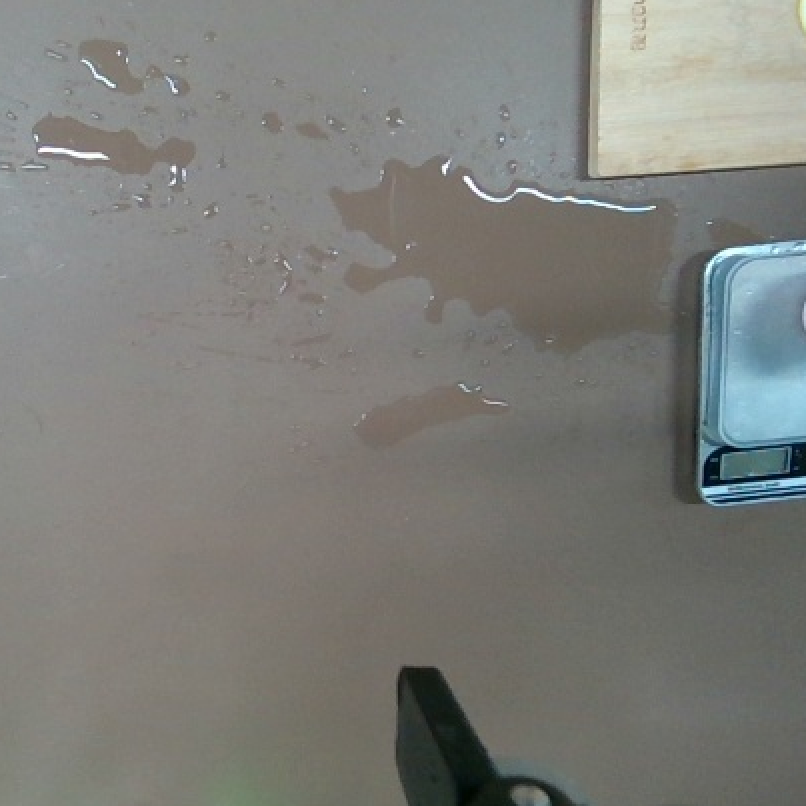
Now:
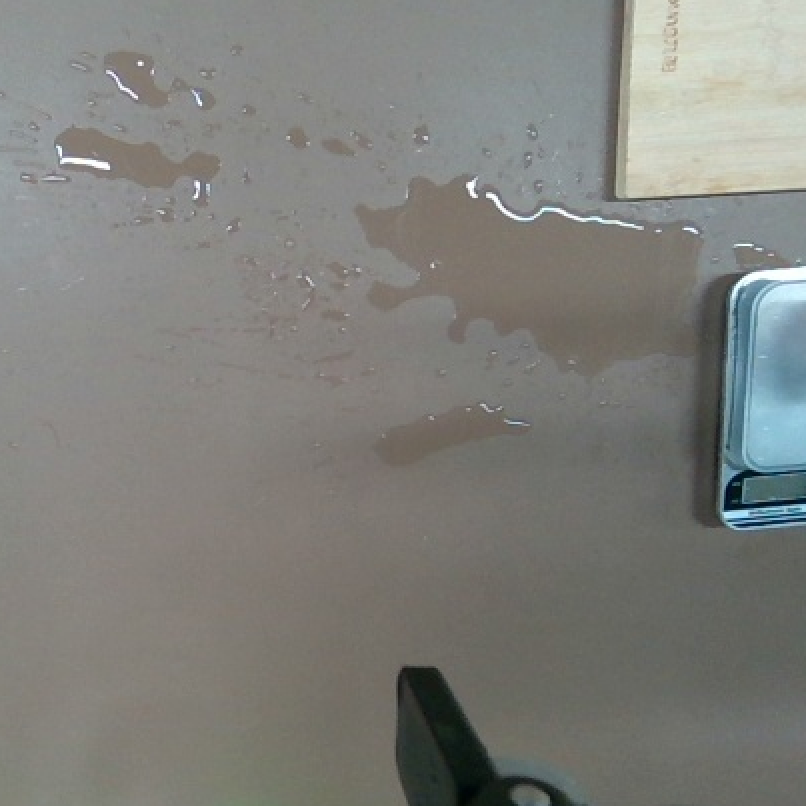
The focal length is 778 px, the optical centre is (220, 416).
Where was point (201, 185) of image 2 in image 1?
[177, 170]
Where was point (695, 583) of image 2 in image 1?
[676, 559]
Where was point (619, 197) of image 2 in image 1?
[592, 175]
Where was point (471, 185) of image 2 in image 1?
[444, 166]
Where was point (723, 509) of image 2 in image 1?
[702, 485]
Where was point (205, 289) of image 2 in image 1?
[183, 273]
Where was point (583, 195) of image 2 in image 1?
[556, 174]
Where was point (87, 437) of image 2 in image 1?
[70, 422]
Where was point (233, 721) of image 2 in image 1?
[220, 703]
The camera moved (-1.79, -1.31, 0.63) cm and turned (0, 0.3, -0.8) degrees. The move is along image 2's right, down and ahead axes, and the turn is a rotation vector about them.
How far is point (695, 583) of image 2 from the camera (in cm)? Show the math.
Same point in image 1: (676, 559)
Lens distortion: small
With the camera's turn undone = (676, 559) rotated by (0, -0.3, 0.8) degrees = (669, 565)
Disparity in x = 669 − 695 = -26 px
Pixels from centre = 669 − 220 = 449 px
Depth = (focal length × move right − pixels from centre × move ahead) / disparity = (778 × (-1.79) − 449 × 0.63) / (-26) = (-1392.62 − 282.87) / (-26) = -1675.49 / (-26) = 64.4 cm
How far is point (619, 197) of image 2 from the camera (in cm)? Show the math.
Same point in image 1: (592, 175)
Lens distortion: small
With the camera's turn undone = (592, 175) rotated by (0, -0.3, 0.8) degrees = (590, 181)
Disparity in x = 590 − 619 = -29 px
Pixels from centre = 590 − 220 = 370 px
Depth = (focal length × move right − pixels from centre × move ahead) / disparity = (778 × (-1.79) − 370 × 0.63) / (-29) = (-1392.62 − 233.1) / (-29) = -1625.72 / (-29) = 56.1 cm
